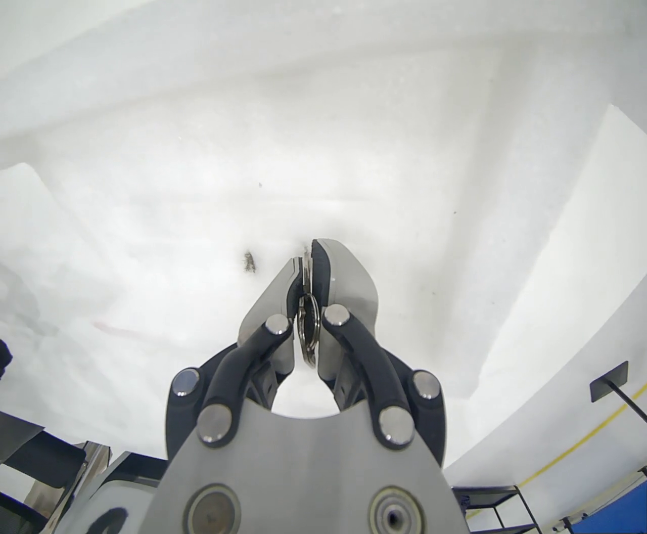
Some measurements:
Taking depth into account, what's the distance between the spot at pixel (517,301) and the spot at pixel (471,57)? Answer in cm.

The spot at pixel (517,301) and the spot at pixel (471,57) sit about 21.6 centimeters from each other.

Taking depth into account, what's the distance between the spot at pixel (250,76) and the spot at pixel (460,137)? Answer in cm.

The spot at pixel (250,76) and the spot at pixel (460,137) sit about 14.3 centimeters from each other.

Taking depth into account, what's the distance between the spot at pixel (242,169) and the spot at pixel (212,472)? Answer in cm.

The spot at pixel (242,169) and the spot at pixel (212,472) sit about 16.0 centimeters from each other.

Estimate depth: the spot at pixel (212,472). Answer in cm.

The range from the camera to the spot at pixel (212,472) is 5.1 centimeters.

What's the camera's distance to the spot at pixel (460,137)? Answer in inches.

The spot at pixel (460,137) sits 6.2 inches from the camera.

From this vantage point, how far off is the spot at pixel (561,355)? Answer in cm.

The camera is separated from the spot at pixel (561,355) by 26.2 centimeters.

